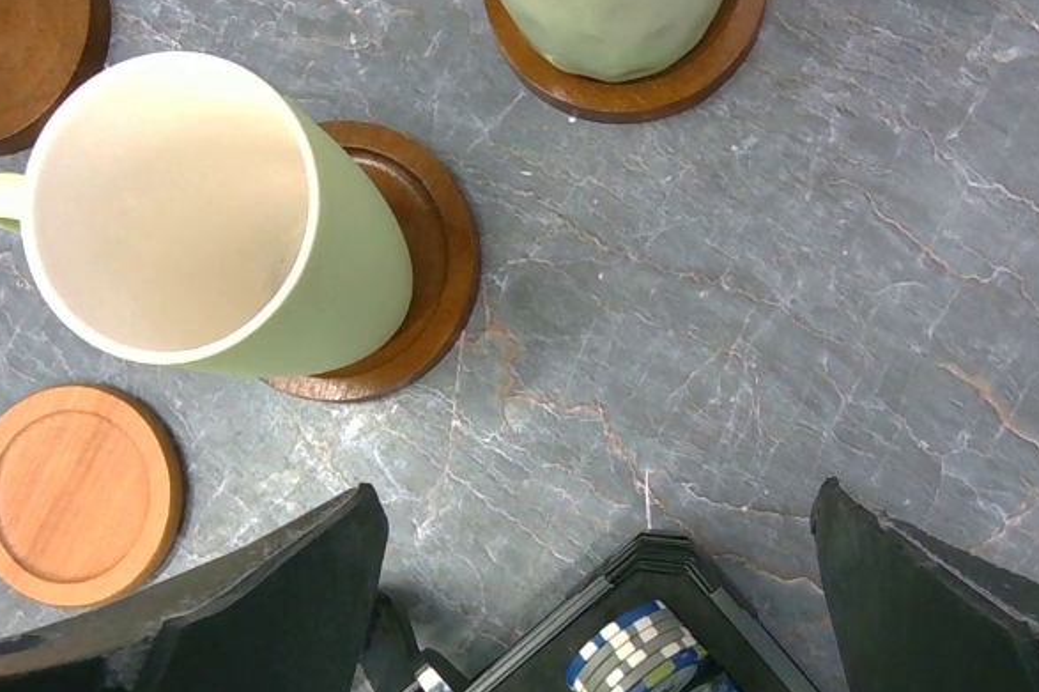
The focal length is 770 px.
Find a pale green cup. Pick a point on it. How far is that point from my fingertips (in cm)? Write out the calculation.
Where the fingertips would meet: pixel (596, 503), depth ≈ 15.0 cm
Pale green cup: pixel (204, 223), depth ≈ 25.0 cm
Forward = object depth - fingertip depth = 25.0 - 15.0 = 10.0 cm
Right of the fingertips ≈ -13.0 cm
Down from the fingertips ≈ -8.0 cm
Straight-line distance = √(forward² + right² + down²) = √(10.0² + (-13.0)² + (-8.0)²) = 18.2 cm
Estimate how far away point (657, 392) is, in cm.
29.3
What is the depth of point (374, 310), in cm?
25.0
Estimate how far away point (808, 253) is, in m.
0.290
